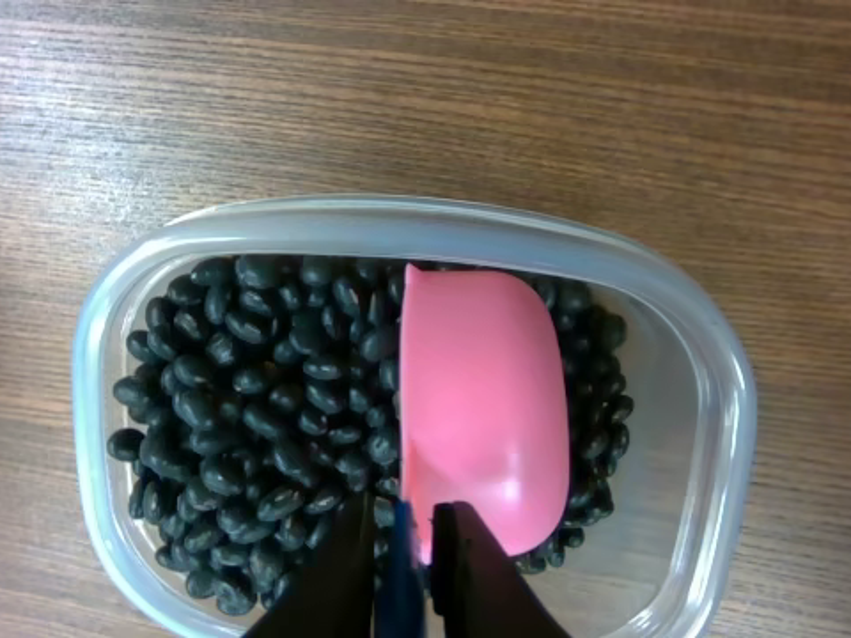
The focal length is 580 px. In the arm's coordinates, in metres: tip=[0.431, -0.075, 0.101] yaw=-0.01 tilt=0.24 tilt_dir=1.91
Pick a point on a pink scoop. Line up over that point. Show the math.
Pink scoop: at (484, 440)
Where the gripper would land: (423, 448)
Gap right in the picture ≈ 0.013 m
Gap up in the picture ≈ 0.002 m
Picture right, in the arm's axes = (cos(yaw), sin(yaw)) = (cos(-0.01), sin(-0.01)) = (1.000, -0.010)
Picture up, in the arm's axes = (-sin(yaw), cos(yaw)) = (0.010, 1.000)
Move = gap right × picture right + gap up × picture up = 0.013 × (1.000, -0.010) + 0.002 × (0.010, 1.000) = (0.013, 0.002) m
Target = tip + move = (0.431, -0.075) + (0.013, 0.002) = (0.444, -0.073) m
Distance to move = √(0.013² + 0.002²) = 0.013 m
Already lined up (within 0.02 m)? 0.013 < 0.02, so yes
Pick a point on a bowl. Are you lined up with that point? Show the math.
Bowl: at (635, 585)
Where the gripper would land: (423, 448)
Gap right in the picture ≈ 0.075 m
Gap up in the picture ≈ -0.086 m
Picture right, in the arm's axes = (cos(yaw), sin(yaw)) = (cos(-0.01), sin(-0.01)) = (1.000, -0.010)
Picture up, in the arm's axes = (-sin(yaw), cos(yaw)) = (0.010, 1.000)
Move = gap right × picture right + gap up × picture up = 0.075 × (1.000, -0.010) + (-0.086) × (0.010, 1.000) = (0.074, -0.087) m
Target = tip + move = (0.431, -0.075) + (0.074, -0.087) = (0.505, -0.162) m
Distance to move = √(0.074² + (-0.087)²) = 0.114 m
Lined up (within 0.02 m)? 0.114 ≥ 0.02, so no
